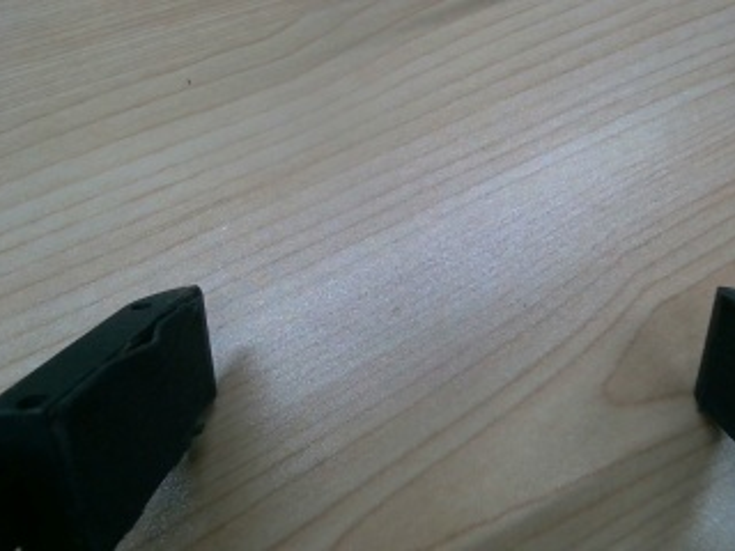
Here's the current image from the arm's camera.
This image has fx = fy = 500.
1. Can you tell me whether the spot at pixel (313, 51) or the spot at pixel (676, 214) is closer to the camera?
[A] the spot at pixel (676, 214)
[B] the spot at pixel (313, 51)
A
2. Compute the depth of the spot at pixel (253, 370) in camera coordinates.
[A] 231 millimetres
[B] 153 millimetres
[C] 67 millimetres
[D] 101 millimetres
D
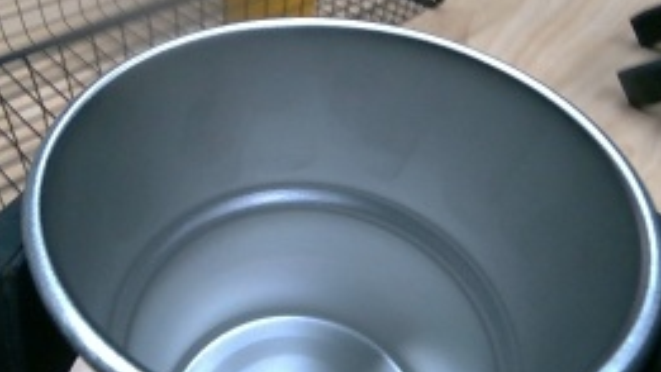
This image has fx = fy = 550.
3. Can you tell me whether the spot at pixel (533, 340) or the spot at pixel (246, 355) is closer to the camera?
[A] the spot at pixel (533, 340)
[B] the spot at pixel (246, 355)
A
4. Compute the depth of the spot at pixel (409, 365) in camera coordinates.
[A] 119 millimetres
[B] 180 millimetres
A
